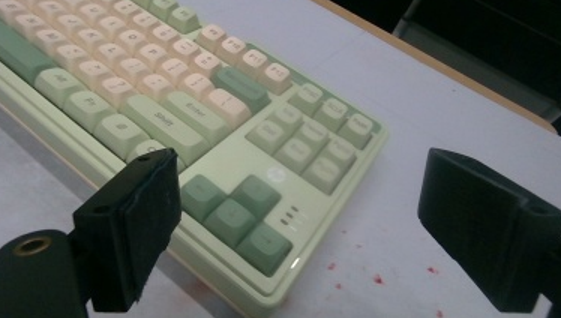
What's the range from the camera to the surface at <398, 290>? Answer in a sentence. From the lens, the surface at <398, 290> is about 18.2 centimeters away.
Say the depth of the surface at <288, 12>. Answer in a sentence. Looking through the camera, the surface at <288, 12> is about 39.2 centimeters away.
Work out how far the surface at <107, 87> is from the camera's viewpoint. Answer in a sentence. Seen from the camera, the surface at <107, 87> lies at a depth of 17.3 centimeters.
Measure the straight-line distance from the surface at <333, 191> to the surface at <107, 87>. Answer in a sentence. As the crow flies, the surface at <333, 191> to the surface at <107, 87> is 13.5 centimeters.
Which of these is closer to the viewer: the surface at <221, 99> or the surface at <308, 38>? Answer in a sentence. Comparing the surface at <221, 99> and the surface at <308, 38>, the smaller distance from the camera belongs to the surface at <221, 99>.
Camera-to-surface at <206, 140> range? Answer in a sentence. From where the picture was taken, the surface at <206, 140> is about 17.2 centimeters away.
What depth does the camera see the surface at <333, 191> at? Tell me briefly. The surface at <333, 191> sits 17.9 centimeters from the camera.
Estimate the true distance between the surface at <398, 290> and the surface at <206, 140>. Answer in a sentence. The straight-line distance between the surface at <398, 290> and the surface at <206, 140> is 13.4 centimeters.
